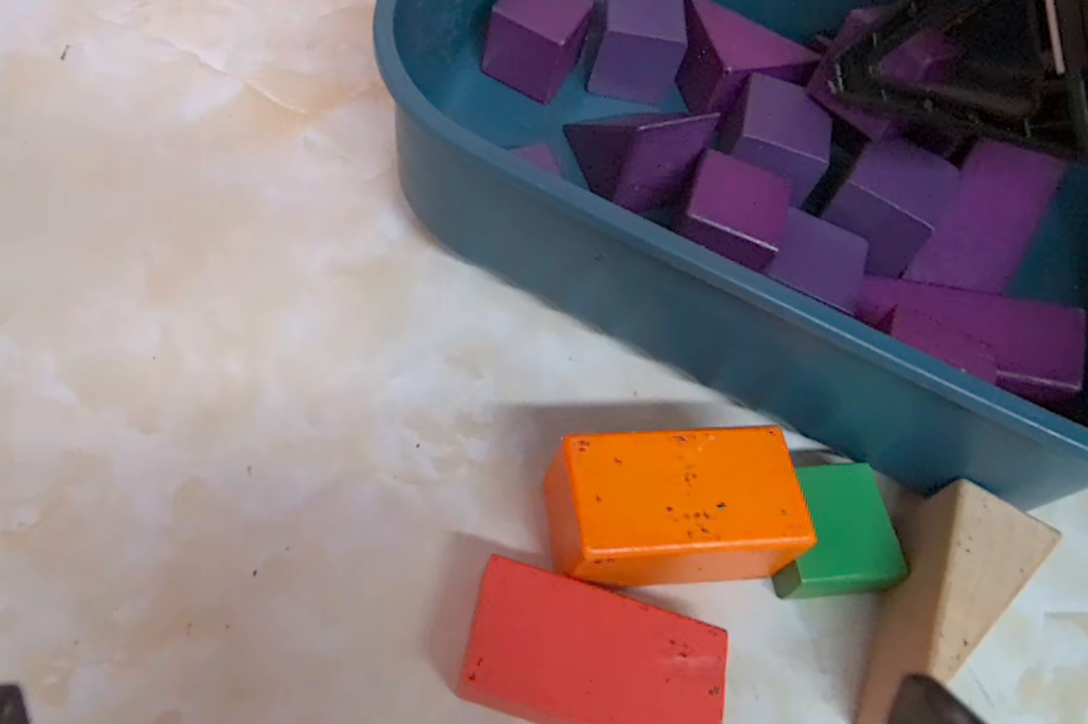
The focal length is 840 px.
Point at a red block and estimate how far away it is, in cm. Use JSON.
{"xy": [592, 662], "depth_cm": 19.5}
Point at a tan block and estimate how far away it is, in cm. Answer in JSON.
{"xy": [976, 548], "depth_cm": 20.4}
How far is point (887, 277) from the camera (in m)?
0.276
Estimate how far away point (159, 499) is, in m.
0.220
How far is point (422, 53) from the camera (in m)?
0.272
